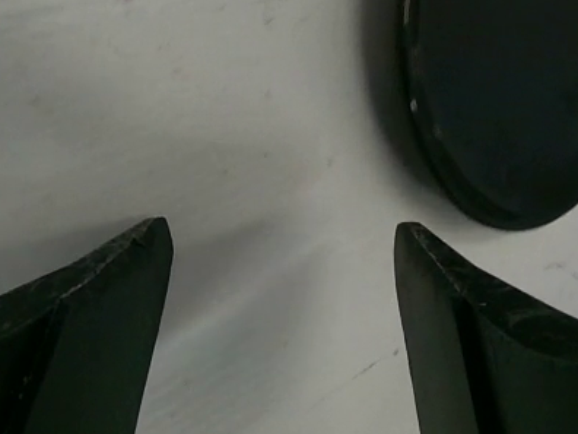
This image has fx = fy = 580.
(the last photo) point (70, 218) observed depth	5 in
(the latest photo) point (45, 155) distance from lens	5 in
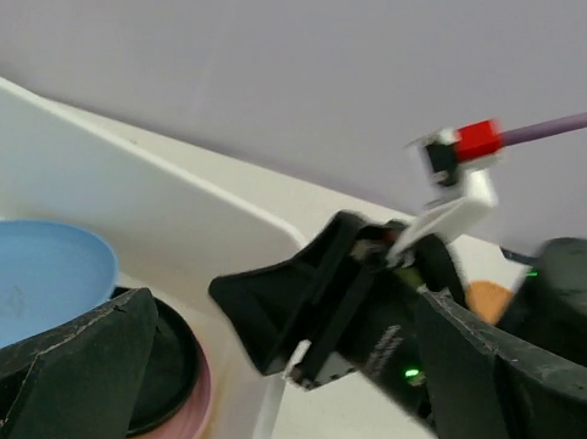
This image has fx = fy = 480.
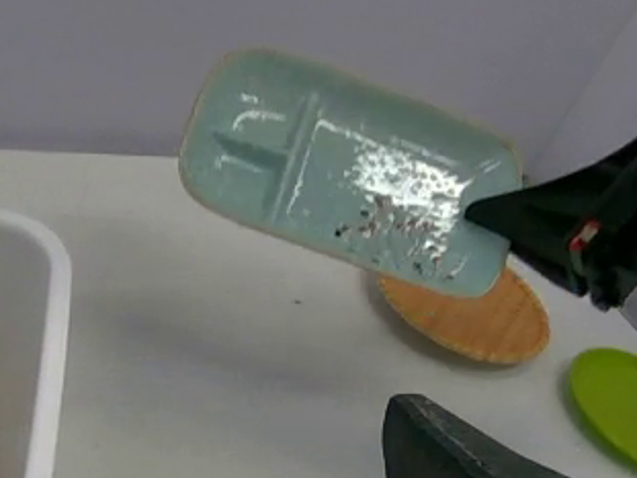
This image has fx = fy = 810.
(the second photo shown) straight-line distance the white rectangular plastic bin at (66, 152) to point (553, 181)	31 in
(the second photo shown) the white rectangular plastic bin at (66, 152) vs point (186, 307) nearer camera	The white rectangular plastic bin at (66, 152)
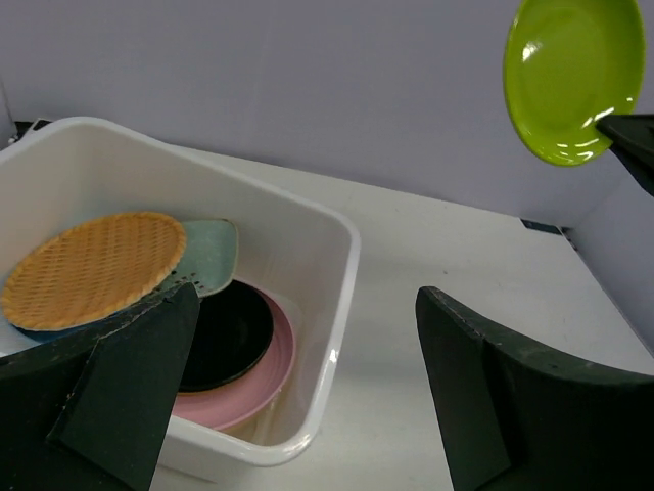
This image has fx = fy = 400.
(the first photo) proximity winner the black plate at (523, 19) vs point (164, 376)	Point (164, 376)
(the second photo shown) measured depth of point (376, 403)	22 in
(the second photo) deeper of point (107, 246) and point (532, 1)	Point (532, 1)
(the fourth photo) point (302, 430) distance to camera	11 in
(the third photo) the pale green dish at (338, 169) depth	20 in
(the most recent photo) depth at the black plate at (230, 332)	16 in
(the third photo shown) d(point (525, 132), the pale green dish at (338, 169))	23 in
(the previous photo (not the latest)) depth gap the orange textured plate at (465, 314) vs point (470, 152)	10 in
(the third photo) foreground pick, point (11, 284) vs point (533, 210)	Point (11, 284)
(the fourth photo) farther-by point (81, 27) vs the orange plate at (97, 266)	6 in
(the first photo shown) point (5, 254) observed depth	5 in
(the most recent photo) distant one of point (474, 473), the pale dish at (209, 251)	The pale dish at (209, 251)
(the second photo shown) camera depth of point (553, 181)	33 in
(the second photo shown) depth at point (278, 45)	25 in
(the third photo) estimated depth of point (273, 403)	24 in
